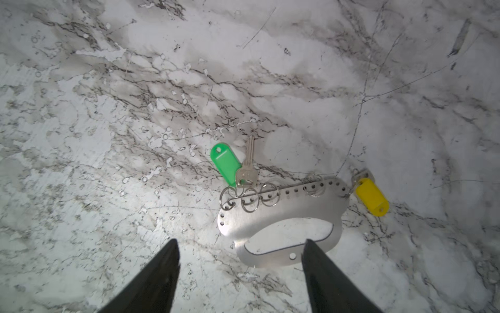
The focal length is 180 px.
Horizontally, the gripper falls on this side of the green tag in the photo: right
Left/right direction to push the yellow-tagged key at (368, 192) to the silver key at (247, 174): left.
